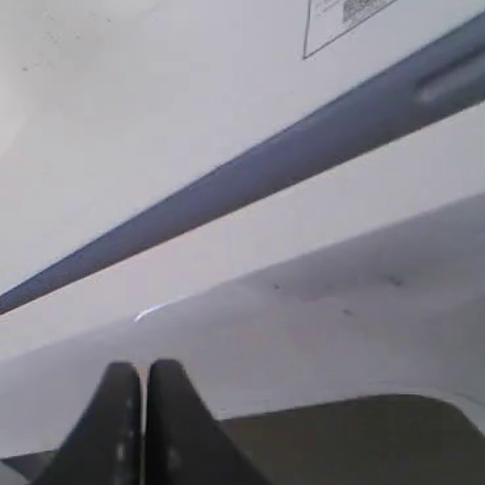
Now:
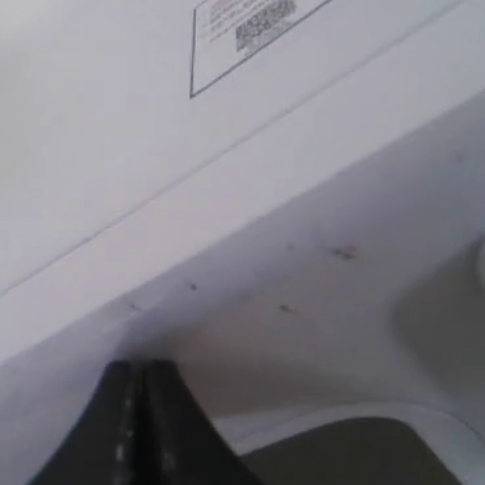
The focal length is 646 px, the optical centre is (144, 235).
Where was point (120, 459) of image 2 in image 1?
on the gripper
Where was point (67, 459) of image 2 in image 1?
on the gripper
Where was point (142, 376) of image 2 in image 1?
on the gripper
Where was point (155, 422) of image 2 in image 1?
on the gripper
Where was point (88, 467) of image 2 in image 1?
on the gripper
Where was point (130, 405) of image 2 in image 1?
on the gripper
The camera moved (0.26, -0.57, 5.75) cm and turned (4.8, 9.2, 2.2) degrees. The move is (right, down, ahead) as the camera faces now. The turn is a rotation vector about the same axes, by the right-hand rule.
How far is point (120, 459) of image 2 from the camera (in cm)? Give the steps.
In image 1: it moves with the camera, so can't triangulate
Depth by eye ~ 8.3 cm
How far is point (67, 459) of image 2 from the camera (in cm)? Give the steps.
In image 1: it moves with the camera, so can't triangulate
Depth by eye ~ 8.3 cm
